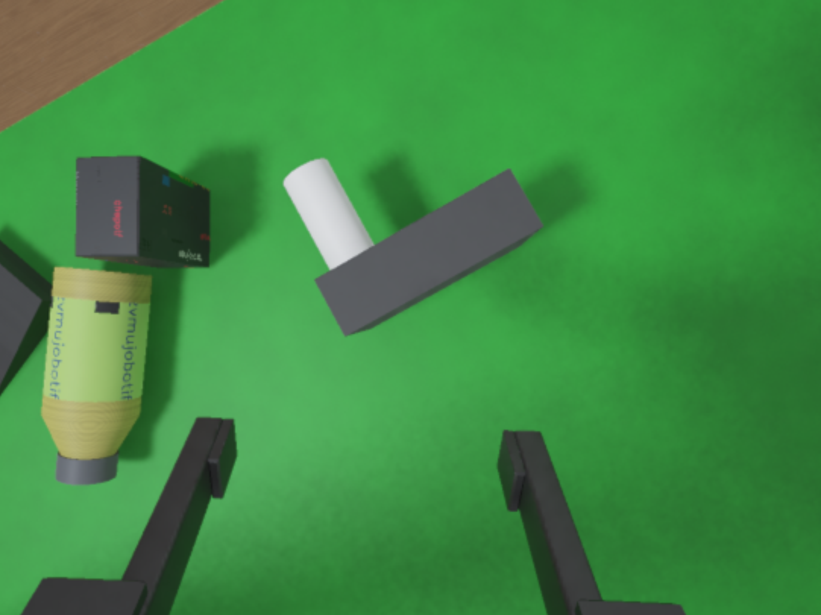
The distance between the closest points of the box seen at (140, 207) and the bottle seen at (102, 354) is 0.5 cm.
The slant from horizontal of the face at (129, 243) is 2 deg.
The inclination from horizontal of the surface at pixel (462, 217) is 0 deg.
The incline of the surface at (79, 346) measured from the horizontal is 12 deg.
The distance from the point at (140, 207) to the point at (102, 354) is 8.4 cm.
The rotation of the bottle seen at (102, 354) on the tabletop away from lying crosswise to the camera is 85 deg.
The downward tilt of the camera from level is 86 deg.
